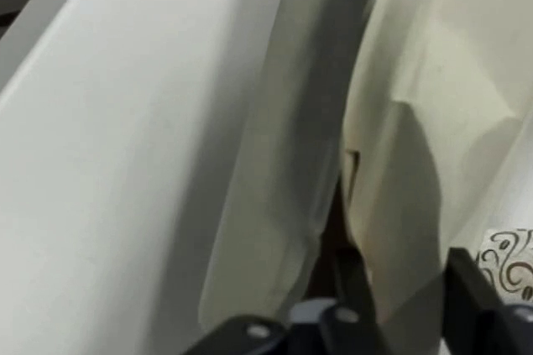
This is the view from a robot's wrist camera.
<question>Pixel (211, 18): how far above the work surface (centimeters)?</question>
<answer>0.0 cm</answer>
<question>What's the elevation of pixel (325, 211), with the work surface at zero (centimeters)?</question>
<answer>10.7 cm</answer>
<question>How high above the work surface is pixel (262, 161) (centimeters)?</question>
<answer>8.8 cm</answer>
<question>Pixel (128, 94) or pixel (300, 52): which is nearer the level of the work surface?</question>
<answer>pixel (128, 94)</answer>
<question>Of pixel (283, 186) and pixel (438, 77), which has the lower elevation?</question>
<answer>pixel (283, 186)</answer>
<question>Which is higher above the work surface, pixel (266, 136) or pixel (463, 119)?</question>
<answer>pixel (463, 119)</answer>
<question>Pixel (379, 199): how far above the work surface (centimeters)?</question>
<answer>12.1 cm</answer>
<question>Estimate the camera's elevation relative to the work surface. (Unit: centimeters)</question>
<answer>21.3 cm</answer>
